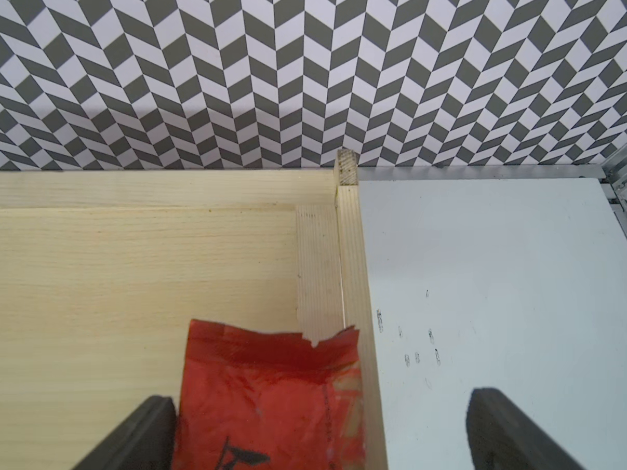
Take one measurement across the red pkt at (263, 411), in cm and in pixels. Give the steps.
Real size ≈ 4.5 cm
Opposite edges: (178, 411), (363, 411)
Apparent size = 363 - 178 = 185 px
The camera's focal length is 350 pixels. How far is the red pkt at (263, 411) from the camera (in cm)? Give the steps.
Distance from the camera = focal length × real size / apparent size = 350 × 4.5 / 185 = 8.5 cm
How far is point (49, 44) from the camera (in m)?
0.29
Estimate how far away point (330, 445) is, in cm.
8.2
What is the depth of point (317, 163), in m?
0.45
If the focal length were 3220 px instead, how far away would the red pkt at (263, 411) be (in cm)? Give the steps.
Distance from the camera = focal length × real size / apparent size = 3220 × 4.5 / 185 = 78.3 cm
